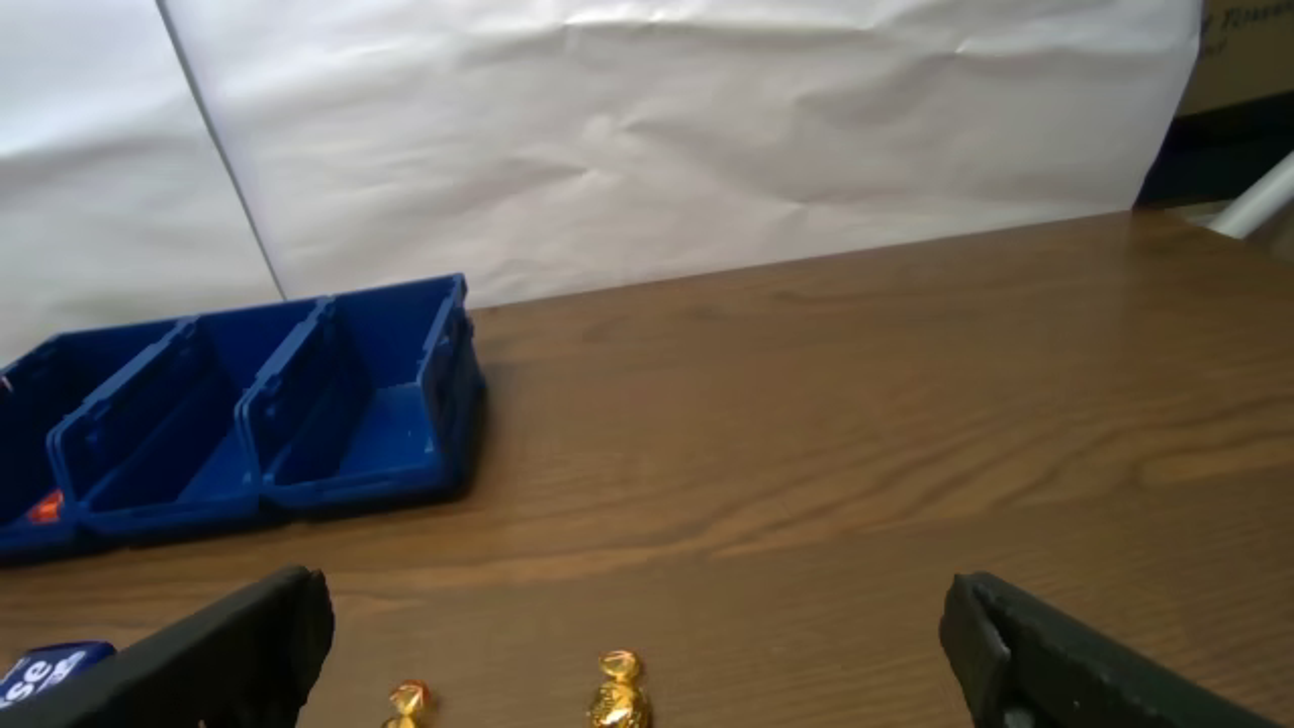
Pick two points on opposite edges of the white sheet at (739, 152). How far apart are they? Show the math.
Physical span ≈ 79.7 cm
Endpoints: (231, 152), (1157, 152)
Span in pixels = 1157 − 231 = 926 px
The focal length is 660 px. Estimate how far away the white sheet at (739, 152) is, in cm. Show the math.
Distance = focal length × physical span ÷ span in pixels = 660 × 79.7 ÷ 926 = 56.8 cm
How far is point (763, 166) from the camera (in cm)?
57.1
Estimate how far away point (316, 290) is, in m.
0.591
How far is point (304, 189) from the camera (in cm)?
54.6
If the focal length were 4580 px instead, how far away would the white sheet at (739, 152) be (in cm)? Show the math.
Distance = focal length × physical span ÷ span in pixels = 4580 × 79.7 ÷ 926 = 394.2 cm
